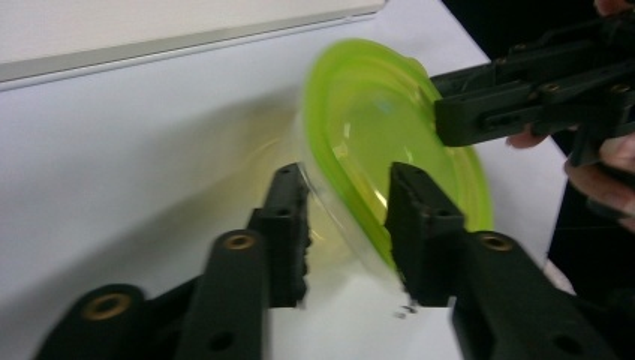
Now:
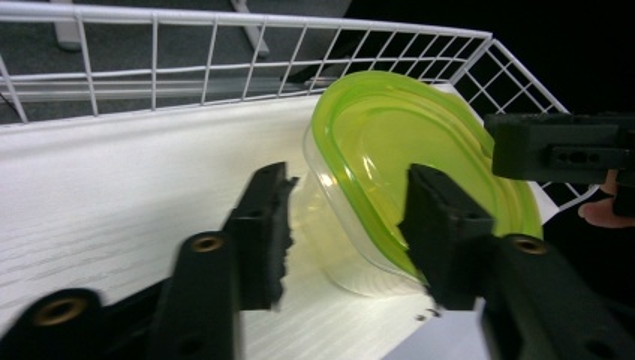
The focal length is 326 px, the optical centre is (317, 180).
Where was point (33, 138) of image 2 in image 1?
out of view
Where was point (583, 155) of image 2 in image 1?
moved
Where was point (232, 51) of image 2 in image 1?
out of view
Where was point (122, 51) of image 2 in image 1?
out of view
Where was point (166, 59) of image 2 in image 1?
out of view
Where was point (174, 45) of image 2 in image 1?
out of view
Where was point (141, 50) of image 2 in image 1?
out of view
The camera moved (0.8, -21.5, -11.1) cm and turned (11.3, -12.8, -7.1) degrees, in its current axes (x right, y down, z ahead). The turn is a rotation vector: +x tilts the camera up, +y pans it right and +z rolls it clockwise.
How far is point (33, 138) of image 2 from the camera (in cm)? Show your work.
Match in image 1: out of view, so can't triangulate
Estimated depth ≈ 13.5 cm
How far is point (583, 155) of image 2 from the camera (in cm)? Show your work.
Match in image 1: it moved, so can't triangulate
Estimated depth ≈ 11.9 cm
